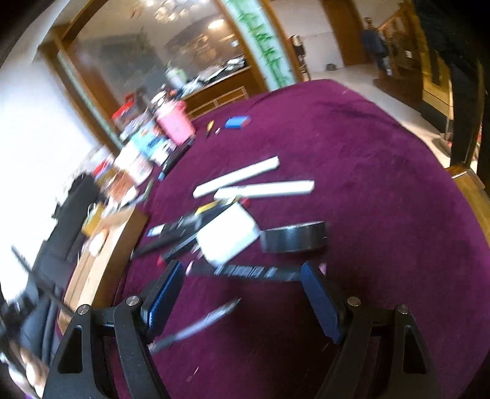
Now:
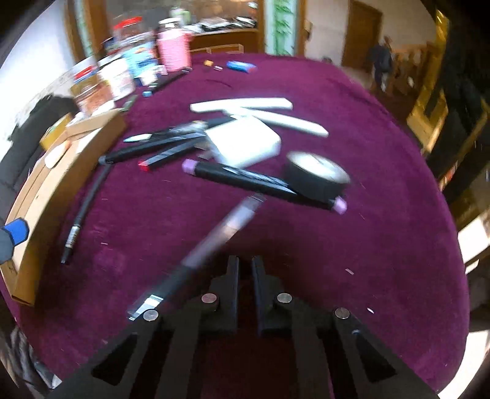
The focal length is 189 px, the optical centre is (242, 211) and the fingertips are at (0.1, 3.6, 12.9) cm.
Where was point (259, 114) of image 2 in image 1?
[246, 191]
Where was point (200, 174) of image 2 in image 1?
[197, 274]
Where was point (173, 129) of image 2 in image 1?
[180, 221]
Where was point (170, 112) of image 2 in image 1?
[179, 197]
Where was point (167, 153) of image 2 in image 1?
[177, 247]
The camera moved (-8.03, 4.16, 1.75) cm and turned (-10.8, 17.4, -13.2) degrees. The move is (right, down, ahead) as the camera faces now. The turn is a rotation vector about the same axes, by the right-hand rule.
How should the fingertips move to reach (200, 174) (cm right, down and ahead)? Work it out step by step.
Match in image 1: (197, 274)
Lens distortion: small
With the camera's turn undone = (197, 274) rotated by (10.8, -17.4, 13.2) degrees = (122, 222)
Disparity in x = 122 - 200 = -78 px
Pixels from centre = 122 - 242 = -120 px
Depth = (focal length × move right - pixels from centre × move ahead) / disparity = (189 × (-8.03) - (-120) × 1.75) / (-78) = (-1517.67 - (-210)) / (-78) = -1307.67 / (-78) = 16.8 cm
Right of the camera = (x - centre x) × depth / focal length = (200 - 242) × 16.8 / 189 = -3.7 cm
Down from the camera = (y - centre y) × depth / focal length = (174 - 211) × 16.8 / 189 = -3.3 cm
Offset = (right, down, depth) - fingertips = (-3.7, -3.3, 16.8) - (0.1, 3.6, 12.9) = (-3.8, -6.9, 3.9) cm
Between the fingers? no
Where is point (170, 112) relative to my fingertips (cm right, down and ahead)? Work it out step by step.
Match in image 1: (179, 197)
Lens distortion: too large to triangulate
Depth by eye ≈ 26.5 cm
Right of the camera ≈ -11.9 cm
Down from the camera ≈ -16.4 cm
Offset = (right, down, depth) - fingertips = (-11.9, -16.4, 26.5) - (0.1, 3.6, 12.9) = (-12.0, -20.0, 13.6) cm
Between the fingers? no
